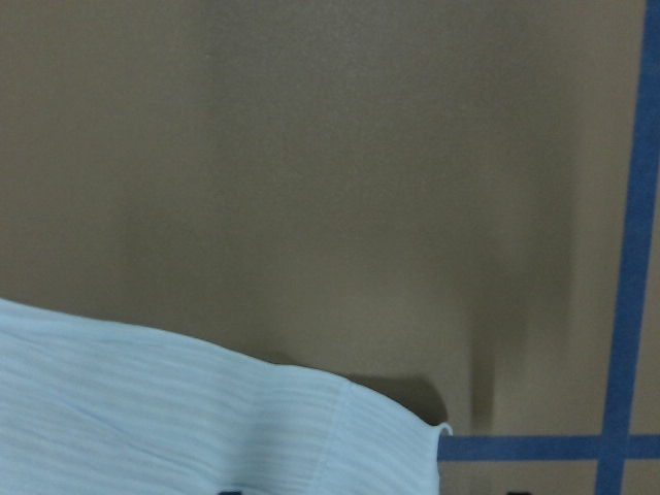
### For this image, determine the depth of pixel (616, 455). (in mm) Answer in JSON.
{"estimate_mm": 174}

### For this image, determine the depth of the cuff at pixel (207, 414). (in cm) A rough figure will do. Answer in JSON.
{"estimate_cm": 17}

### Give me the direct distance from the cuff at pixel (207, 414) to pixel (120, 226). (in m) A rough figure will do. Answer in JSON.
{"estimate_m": 0.07}

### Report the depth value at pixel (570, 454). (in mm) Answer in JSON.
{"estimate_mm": 174}

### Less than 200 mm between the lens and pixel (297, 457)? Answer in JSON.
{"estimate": true}

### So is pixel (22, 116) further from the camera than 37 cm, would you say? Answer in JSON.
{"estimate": false}

